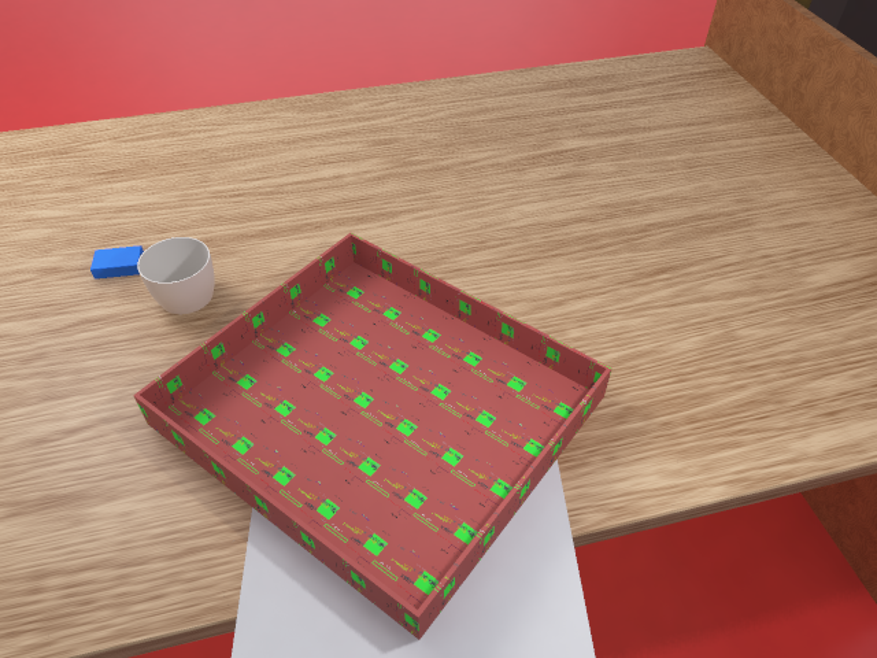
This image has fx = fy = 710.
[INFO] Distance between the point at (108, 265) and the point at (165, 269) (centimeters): 9
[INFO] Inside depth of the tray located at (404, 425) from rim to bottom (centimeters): 5
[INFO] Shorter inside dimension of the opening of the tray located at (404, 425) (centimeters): 35
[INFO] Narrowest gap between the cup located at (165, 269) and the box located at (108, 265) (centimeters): 4
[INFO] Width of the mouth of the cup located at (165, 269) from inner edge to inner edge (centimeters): 9
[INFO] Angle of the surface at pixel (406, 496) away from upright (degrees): 90
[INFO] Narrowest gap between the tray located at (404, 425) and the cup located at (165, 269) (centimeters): 9
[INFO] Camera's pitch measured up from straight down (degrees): 43
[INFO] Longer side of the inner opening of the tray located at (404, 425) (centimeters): 40
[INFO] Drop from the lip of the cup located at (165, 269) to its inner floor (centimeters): 6
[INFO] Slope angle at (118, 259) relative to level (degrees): 1
